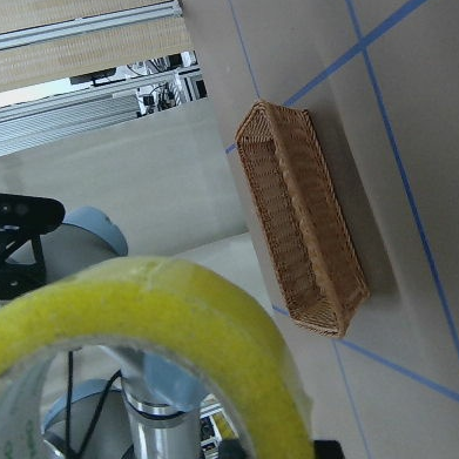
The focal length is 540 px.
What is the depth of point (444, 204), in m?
0.510
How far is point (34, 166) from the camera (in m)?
1.824
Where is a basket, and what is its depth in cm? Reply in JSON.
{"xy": [288, 174], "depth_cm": 70.7}
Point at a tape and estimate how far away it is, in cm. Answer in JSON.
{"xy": [174, 309], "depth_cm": 11.6}
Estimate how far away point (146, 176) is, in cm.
185.9
